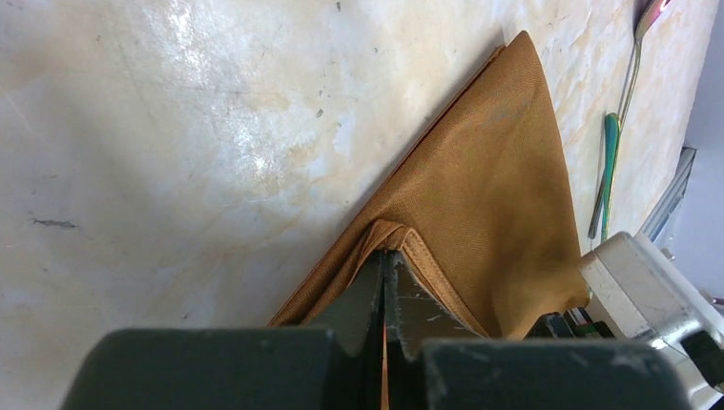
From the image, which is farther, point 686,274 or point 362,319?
point 686,274

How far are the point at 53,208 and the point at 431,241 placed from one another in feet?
0.403

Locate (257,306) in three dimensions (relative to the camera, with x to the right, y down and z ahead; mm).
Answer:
(-32, 31, 127)

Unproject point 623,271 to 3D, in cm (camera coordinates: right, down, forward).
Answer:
(10.1, 2.6, 15.3)

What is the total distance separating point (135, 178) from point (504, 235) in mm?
162

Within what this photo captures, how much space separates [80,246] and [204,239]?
0.026 meters

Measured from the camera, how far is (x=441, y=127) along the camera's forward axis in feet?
0.503

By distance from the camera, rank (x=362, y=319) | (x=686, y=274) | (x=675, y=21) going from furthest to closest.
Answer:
(x=686, y=274) > (x=675, y=21) > (x=362, y=319)

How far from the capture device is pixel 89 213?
8.9 centimetres

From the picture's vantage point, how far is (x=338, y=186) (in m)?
0.132

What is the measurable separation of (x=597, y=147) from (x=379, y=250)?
0.716 ft

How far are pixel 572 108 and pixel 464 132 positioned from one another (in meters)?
0.113

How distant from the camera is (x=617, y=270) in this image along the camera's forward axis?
0.155 meters

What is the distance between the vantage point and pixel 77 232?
89 millimetres

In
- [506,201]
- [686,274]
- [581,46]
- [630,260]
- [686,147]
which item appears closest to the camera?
[630,260]

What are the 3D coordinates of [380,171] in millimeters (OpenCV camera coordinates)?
(7, -12, 143)

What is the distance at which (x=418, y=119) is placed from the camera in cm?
14.7

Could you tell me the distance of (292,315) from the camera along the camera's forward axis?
0.134 meters

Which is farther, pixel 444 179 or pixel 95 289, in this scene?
pixel 444 179

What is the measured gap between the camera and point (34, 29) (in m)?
0.074

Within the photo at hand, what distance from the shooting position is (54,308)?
9.1 cm

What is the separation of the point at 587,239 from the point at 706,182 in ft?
1.231

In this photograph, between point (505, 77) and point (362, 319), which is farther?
point (505, 77)
